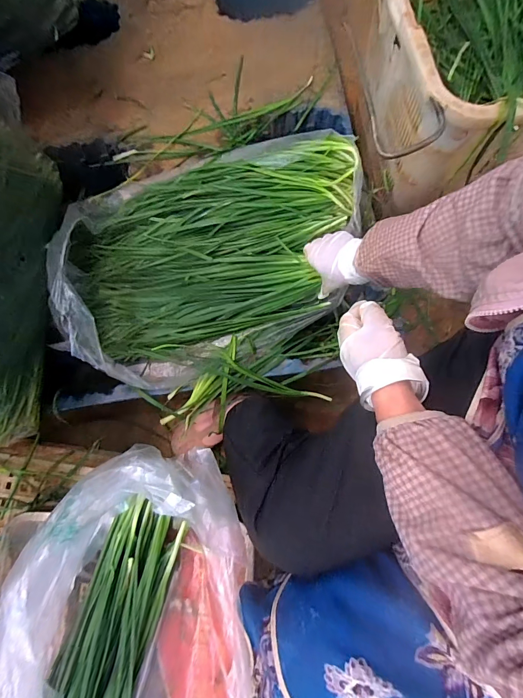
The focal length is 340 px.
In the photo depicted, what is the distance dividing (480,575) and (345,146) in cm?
56.9

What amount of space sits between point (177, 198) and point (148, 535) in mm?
520

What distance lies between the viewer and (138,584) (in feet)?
1.240

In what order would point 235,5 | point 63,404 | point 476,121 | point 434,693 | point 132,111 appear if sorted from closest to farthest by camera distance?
1. point 434,693
2. point 476,121
3. point 63,404
4. point 132,111
5. point 235,5

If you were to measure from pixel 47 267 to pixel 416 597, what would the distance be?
2.197 feet

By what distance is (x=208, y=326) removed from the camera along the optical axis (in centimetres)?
58.7

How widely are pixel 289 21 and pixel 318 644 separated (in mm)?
1123

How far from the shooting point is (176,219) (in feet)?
1.949

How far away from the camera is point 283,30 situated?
0.770 m

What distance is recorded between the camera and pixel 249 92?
73.5 centimetres

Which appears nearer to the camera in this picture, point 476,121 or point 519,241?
point 519,241

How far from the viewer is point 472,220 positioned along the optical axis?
31.5 centimetres

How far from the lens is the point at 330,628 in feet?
0.978

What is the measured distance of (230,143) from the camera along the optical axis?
698 millimetres

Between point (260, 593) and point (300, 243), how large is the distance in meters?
0.508

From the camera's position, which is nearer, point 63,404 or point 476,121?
point 476,121

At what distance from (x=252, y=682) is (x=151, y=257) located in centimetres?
59.6

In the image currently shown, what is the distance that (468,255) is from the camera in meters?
0.325

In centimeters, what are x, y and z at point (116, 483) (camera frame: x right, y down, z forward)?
(-13.5, 12.6, 31.4)

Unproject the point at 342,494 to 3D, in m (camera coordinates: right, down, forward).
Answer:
(0.086, 0.153, 0.355)

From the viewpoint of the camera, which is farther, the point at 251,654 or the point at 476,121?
the point at 476,121

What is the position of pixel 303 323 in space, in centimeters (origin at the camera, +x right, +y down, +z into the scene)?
(7.5, -4.6, 59.7)

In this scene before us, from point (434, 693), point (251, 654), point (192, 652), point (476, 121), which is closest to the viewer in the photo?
point (434, 693)
